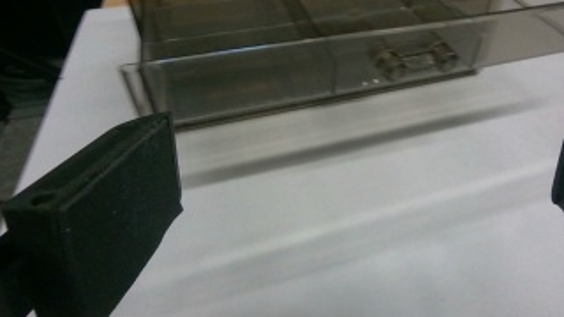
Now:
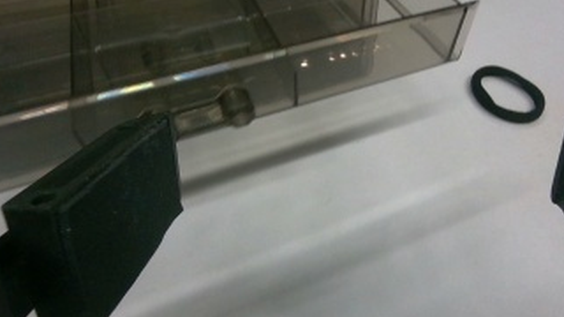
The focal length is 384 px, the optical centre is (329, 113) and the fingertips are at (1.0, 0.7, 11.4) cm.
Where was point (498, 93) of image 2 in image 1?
out of view
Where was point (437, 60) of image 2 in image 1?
out of view
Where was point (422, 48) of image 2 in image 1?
[553, 36]
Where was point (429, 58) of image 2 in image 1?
[561, 44]
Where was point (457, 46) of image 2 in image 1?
out of view
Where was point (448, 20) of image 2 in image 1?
out of view
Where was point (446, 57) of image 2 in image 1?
out of view
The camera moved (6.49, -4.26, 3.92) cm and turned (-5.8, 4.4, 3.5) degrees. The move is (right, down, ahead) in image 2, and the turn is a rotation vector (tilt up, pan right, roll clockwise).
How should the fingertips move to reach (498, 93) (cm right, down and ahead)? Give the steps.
Same point in image 1: out of view, so can't triangulate
Depth ≈ 26.3 cm
Right of the camera = (x - centre x) * depth / focal length = (498 - 329) * 26.3 / 384 = 11.6 cm
Down from the camera = (y - centre y) * depth / focal length = (93 - 113) * 26.3 / 384 = -1.4 cm
Offset = (right, down, depth) - fingertips = (11.6, -1.4, 26.3) - (1.0, 0.7, 11.4) = (10.6, -2.1, 14.9) cm
Between the fingers? no
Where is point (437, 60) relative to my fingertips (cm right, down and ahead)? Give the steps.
Same point in image 1: out of view, so can't triangulate
Depth ≈ 17.3 cm
Right of the camera = (x - centre x) * depth / focal length = (437 - 329) * 17.3 / 384 = 4.9 cm
Down from the camera = (y - centre y) * depth / focal length = (60 - 113) * 17.3 / 384 = -2.4 cm
Offset = (right, down, depth) - fingertips = (4.9, -2.4, 17.3) - (1.0, 0.7, 11.4) = (3.9, -3.1, 5.9) cm
Between the fingers? no
